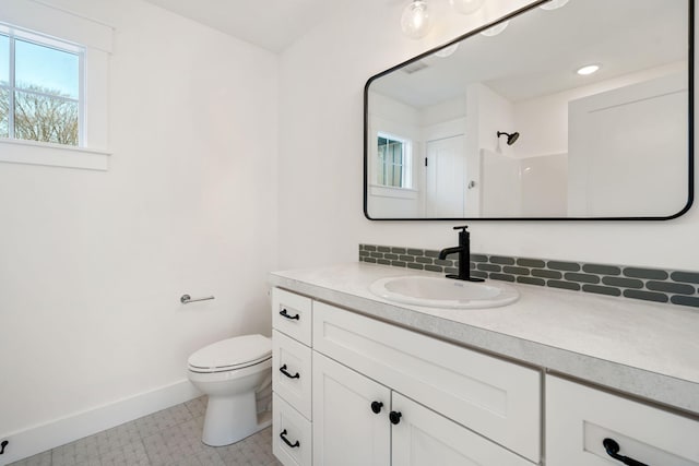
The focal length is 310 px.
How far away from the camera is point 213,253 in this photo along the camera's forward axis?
2061 millimetres

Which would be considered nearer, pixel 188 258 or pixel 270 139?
pixel 188 258

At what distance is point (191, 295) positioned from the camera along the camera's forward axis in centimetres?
197

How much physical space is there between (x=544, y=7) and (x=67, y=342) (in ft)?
8.31

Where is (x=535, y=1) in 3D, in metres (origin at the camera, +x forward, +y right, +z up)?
(1.06, 0.64, 0.79)

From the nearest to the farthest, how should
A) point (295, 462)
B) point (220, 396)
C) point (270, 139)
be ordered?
point (295, 462) < point (220, 396) < point (270, 139)

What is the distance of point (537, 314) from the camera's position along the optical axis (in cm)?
74

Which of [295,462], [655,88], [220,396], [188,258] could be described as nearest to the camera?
[655,88]

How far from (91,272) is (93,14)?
135cm

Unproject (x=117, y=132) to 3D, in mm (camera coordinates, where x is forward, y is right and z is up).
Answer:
(1705, -1278, 553)

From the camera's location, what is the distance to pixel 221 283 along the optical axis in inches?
82.5

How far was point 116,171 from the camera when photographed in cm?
170

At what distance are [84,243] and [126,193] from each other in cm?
33

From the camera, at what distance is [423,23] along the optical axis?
4.26 ft

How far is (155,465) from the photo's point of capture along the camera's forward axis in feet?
4.60

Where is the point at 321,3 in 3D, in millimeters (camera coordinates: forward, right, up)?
(1794, -161, 1329)

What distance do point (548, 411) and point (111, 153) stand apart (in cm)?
213

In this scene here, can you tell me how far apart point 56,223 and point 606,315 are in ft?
7.36

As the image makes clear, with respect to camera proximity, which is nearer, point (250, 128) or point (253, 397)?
point (253, 397)

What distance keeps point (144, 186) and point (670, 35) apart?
7.51 ft

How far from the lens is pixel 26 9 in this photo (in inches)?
58.0

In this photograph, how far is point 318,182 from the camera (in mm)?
2002

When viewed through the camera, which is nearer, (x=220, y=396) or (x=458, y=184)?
(x=458, y=184)
